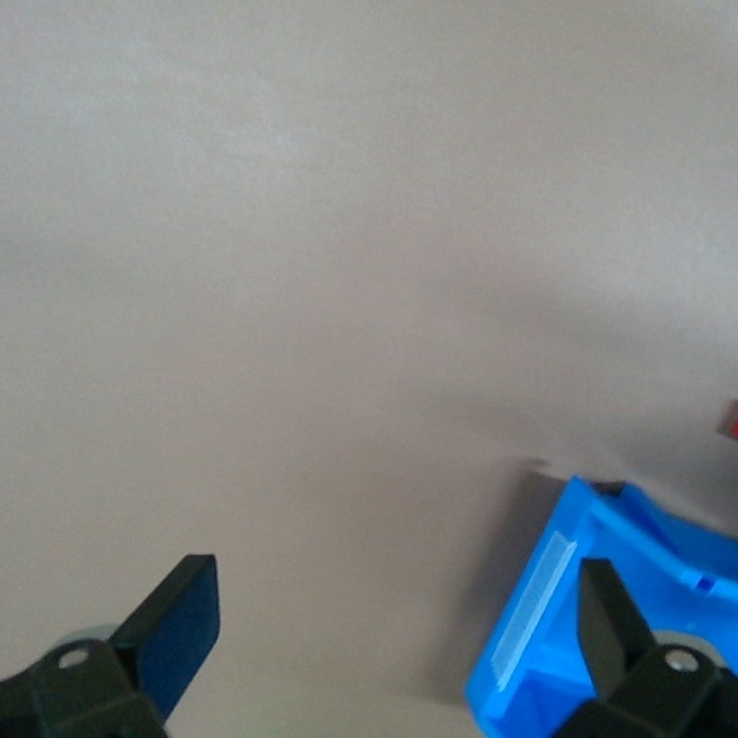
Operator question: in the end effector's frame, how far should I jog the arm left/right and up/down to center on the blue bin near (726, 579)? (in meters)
0.226 meters to the right, 0.123 meters down

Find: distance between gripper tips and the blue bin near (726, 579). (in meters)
roughly 0.381 meters

